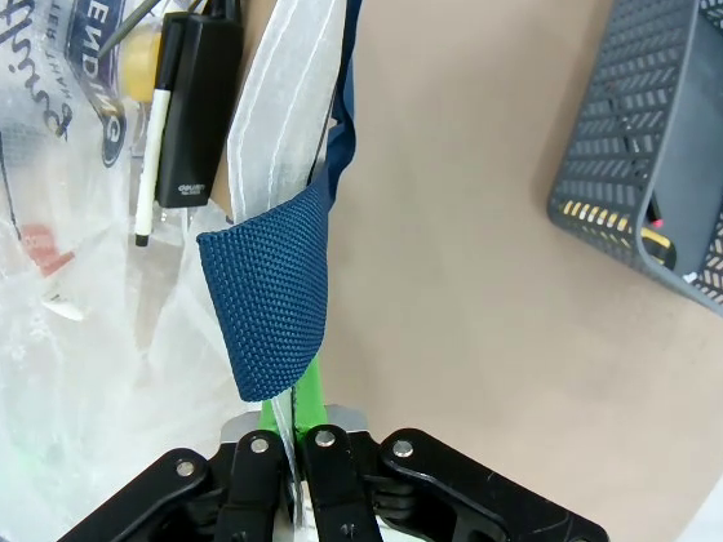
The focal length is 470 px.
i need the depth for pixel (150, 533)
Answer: I'd say 0.081 meters.
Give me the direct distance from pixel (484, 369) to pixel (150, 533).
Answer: Straight line: 0.347 meters.
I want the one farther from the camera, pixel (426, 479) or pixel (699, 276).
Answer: Pixel (699, 276) is further.
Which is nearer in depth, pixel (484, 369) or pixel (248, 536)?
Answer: Pixel (248, 536) is nearer.
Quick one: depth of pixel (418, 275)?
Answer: Approximately 0.372 meters.
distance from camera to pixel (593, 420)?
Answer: Roughly 0.412 meters.
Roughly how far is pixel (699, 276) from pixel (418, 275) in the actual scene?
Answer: Estimated: 0.287 meters.
